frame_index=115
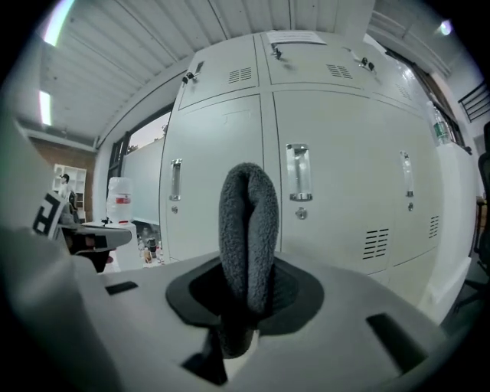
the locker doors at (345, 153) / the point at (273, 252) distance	23.9 centimetres
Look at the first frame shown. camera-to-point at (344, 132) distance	17.9 centimetres
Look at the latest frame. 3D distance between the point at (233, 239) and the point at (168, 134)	38.4 centimetres
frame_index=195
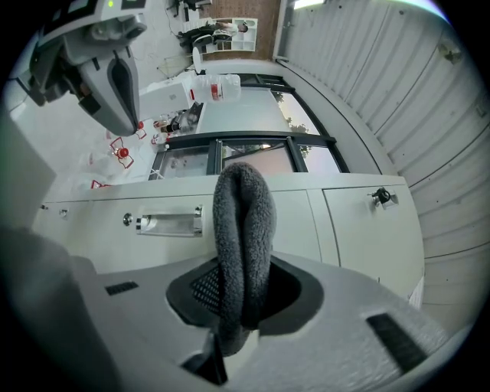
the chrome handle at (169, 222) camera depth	13.6 centimetres
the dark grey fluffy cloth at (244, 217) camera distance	8.4 centimetres
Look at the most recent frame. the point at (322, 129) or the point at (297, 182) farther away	the point at (322, 129)
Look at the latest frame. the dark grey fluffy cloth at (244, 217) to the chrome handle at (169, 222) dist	11.5 centimetres
